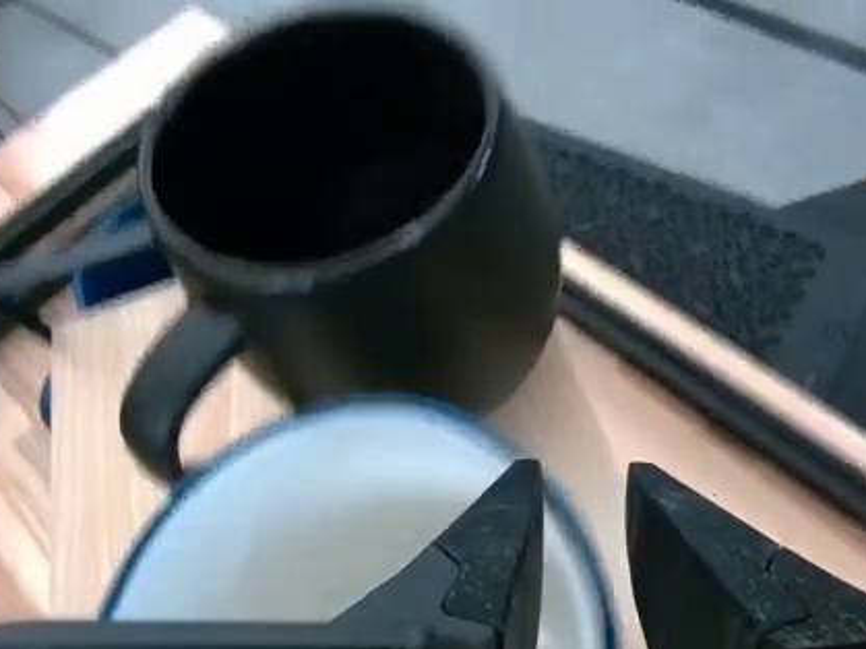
Where's the white mug near column 360, row 474 relative to the claw, left or right? Format: JSON

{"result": "left"}

What's the camera depth reading for the white mug near column 360, row 474 in inches? Round it. Format: JSON

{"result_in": 5}

